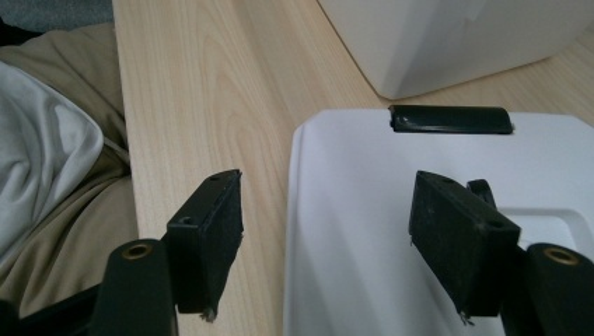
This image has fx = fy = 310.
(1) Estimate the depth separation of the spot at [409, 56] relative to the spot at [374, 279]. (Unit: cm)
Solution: 3.6 cm
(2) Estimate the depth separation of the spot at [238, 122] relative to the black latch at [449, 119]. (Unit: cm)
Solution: 3.5 cm
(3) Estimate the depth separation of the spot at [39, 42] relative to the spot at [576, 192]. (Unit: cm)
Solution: 18.5 cm
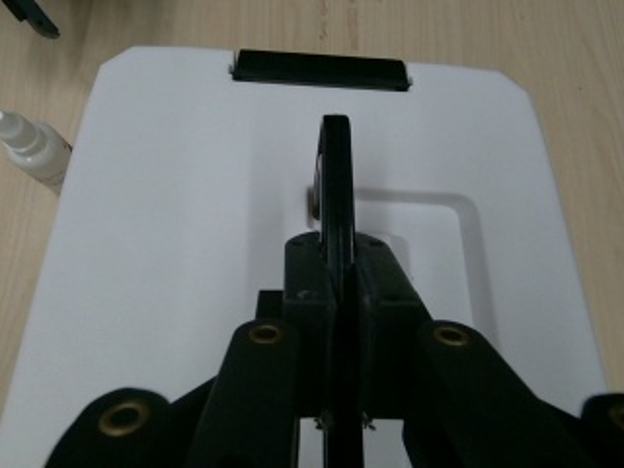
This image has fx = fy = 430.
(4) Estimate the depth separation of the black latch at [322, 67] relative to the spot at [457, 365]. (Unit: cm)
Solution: 10.5 cm
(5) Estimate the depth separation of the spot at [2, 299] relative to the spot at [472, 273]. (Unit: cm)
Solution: 10.1 cm
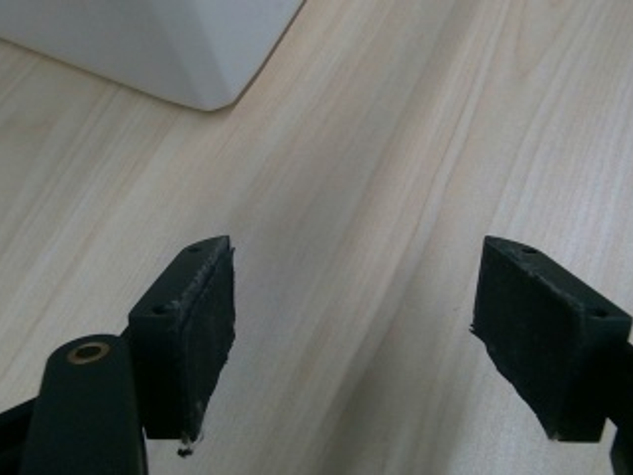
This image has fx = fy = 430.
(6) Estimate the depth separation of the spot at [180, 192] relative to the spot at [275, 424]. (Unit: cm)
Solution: 2.9 cm
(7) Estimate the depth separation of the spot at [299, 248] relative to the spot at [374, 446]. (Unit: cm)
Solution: 2.2 cm
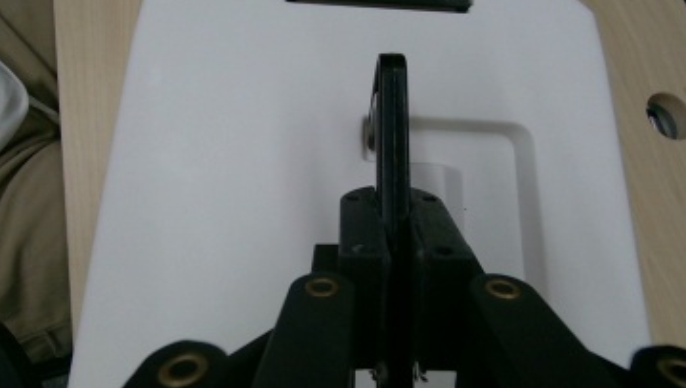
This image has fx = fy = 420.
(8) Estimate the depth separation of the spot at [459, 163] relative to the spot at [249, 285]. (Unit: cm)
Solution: 2.3 cm
